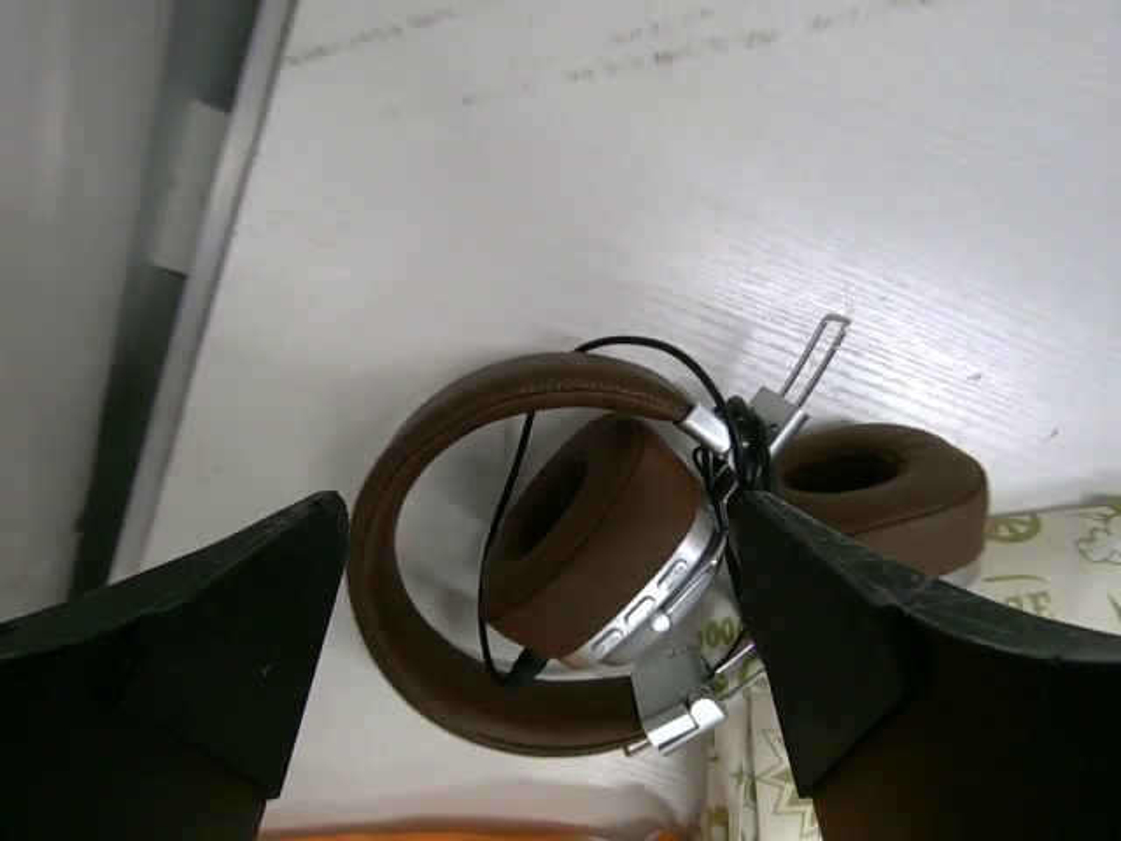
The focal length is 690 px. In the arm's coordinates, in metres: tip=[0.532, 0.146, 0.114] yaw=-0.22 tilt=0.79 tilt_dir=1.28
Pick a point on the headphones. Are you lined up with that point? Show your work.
Headphones: pixel (613, 544)
Going straight down, the gripper lands at: (529, 449)
Gap right in the picture ≈ 0.020 m
Gap up in the picture ≈ -0.017 m
Picture right, in the arm's axes = (cos(yaw), sin(yaw)) = (cos(-0.22), sin(-0.22)) = (0.976, -0.218)
Picture up, in the arm's axes = (-sin(yaw), cos(yaw)) = (0.218, 0.976)
Move = gap right · picture right + gap up · picture up = 0.020 · (0.976, -0.218) + (-0.017) · (0.218, 0.976) = (0.016, -0.021) m
Goal = tip + move = (0.532, 0.146) + (0.016, -0.021) = (0.548, 0.125) m
Length of the move = √(0.016² + (-0.021)²) = 0.026 m
Lined up (within 0.02 m)? 0.026 ≥ 0.02, so no
